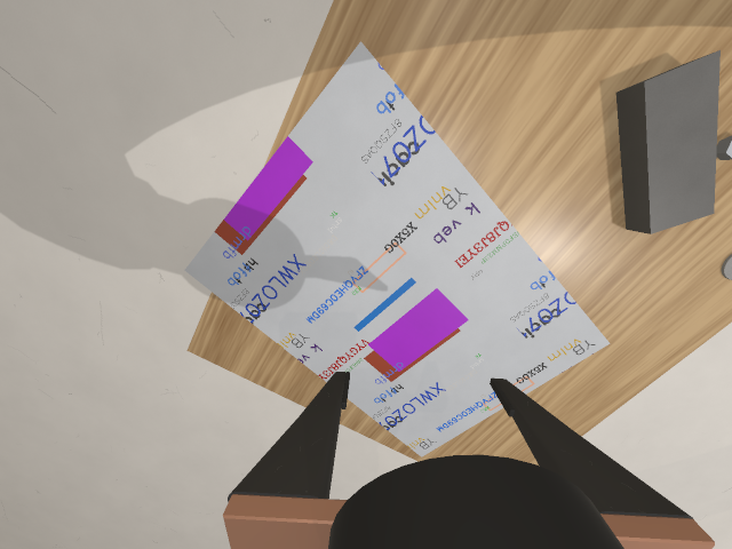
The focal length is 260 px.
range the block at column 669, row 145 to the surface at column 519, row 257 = 99 millimeters
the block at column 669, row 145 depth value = 150 millimeters
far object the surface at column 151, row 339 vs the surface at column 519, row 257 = the surface at column 151, row 339
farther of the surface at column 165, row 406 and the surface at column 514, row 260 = the surface at column 165, row 406
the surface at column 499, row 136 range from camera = 169 millimeters
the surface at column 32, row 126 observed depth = 180 millimeters
